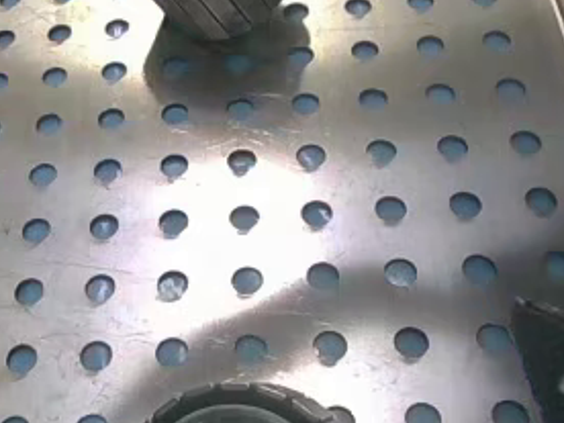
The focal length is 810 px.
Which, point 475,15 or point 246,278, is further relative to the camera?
point 475,15

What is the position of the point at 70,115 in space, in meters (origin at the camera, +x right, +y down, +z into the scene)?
(-0.051, -0.023, 0.190)

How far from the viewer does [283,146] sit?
0.183m

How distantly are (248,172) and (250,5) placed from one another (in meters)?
0.039

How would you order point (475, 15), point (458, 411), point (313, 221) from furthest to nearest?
point (475, 15), point (313, 221), point (458, 411)

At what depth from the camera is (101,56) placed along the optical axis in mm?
201

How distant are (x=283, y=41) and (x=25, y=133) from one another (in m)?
0.066

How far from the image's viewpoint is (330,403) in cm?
14.9

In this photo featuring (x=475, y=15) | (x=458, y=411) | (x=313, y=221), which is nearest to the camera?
(x=458, y=411)

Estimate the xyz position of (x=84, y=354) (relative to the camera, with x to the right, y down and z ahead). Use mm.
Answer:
(-39, 29, 155)

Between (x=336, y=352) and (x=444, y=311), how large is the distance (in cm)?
2.2

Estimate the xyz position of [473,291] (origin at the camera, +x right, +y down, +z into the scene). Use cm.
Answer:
(3.6, 1.6, 16.2)

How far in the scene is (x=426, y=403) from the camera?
149 mm

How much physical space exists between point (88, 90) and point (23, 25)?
3.2cm

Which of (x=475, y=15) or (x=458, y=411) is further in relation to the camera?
(x=475, y=15)

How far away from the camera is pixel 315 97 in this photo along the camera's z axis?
0.625 feet

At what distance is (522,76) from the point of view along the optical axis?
0.189 meters

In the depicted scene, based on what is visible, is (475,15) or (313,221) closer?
(313,221)

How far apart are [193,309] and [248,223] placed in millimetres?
23

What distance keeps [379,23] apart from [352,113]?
0.093 feet

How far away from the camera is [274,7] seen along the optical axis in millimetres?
190

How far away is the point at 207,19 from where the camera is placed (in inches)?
7.39

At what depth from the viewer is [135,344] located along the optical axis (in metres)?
0.156
